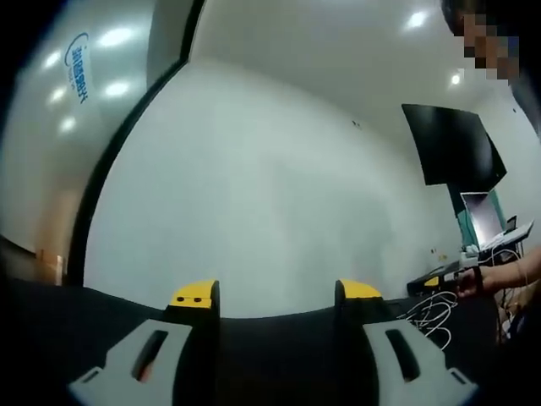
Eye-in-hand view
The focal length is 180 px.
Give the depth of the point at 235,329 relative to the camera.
374 mm
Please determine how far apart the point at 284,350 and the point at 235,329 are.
189 mm
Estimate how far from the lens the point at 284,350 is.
242 mm
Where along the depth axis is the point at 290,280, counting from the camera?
680 mm
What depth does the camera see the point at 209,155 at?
751 mm
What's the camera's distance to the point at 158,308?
429 mm
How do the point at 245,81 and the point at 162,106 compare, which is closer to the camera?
the point at 162,106
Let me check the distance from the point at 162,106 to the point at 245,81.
680 mm
